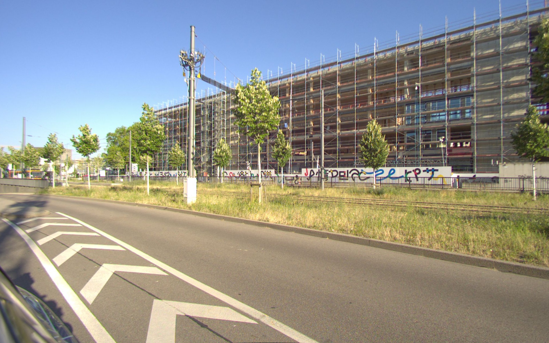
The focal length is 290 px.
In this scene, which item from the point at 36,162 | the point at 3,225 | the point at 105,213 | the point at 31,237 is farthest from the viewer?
the point at 36,162

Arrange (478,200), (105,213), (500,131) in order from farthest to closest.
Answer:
(500,131)
(478,200)
(105,213)

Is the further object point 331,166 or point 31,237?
point 331,166

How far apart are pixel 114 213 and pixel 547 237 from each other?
43.7 feet

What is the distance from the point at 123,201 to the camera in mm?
16093

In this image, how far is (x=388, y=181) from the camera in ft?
120

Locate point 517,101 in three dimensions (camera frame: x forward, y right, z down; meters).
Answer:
(32.82, 28.46, -7.72)

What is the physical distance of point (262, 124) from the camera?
39.5 feet

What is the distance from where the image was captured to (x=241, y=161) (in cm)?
6327

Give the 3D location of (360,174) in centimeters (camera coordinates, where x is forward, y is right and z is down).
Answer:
(3885, 1237, 51)

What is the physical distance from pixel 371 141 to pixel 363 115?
26.8 metres

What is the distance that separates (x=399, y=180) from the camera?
3572cm

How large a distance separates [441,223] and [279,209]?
18.0 ft

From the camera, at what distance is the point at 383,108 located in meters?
44.0

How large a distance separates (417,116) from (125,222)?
39.8 meters

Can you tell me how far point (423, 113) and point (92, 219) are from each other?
40.9m

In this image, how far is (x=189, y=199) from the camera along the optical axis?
12.8 m

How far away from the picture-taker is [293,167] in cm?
5438

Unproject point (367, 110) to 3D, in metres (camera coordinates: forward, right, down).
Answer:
(45.74, 15.57, -9.32)

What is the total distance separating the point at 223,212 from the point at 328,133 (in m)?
41.8

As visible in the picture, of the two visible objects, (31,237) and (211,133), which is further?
(211,133)

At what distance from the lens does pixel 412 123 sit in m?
40.9

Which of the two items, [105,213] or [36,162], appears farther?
[36,162]
